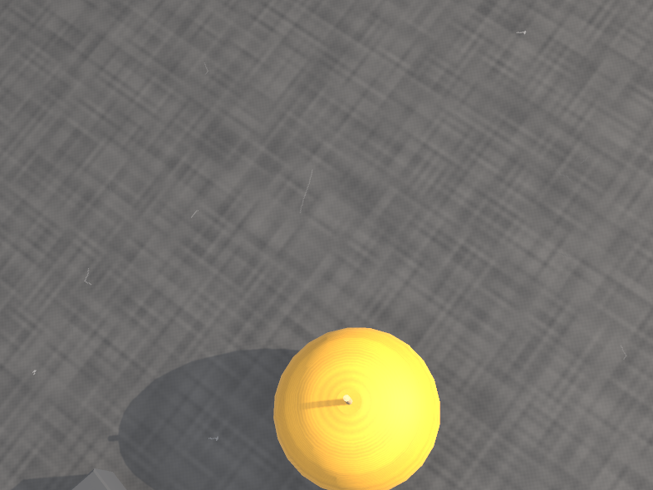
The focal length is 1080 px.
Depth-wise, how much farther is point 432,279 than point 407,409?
approximately 7.0 cm
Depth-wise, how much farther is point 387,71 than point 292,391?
approximately 8.9 cm
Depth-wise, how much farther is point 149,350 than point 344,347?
approximately 6.8 cm
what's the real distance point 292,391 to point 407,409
approximately 4.6 cm
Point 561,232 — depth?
approximately 48.2 cm
